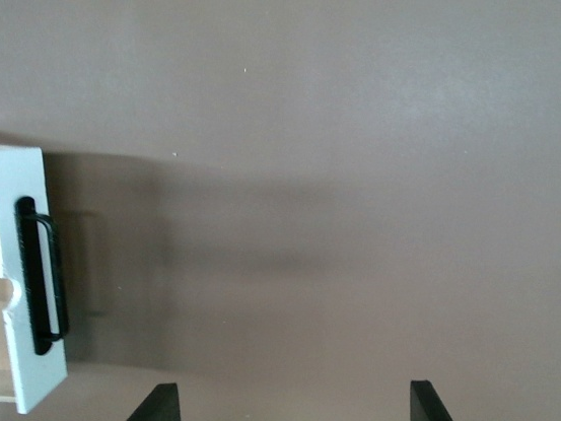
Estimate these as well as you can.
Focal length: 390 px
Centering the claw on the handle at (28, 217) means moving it thirty-three centimetres left and six centimetres up.
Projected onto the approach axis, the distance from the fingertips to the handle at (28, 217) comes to thirty centimetres.
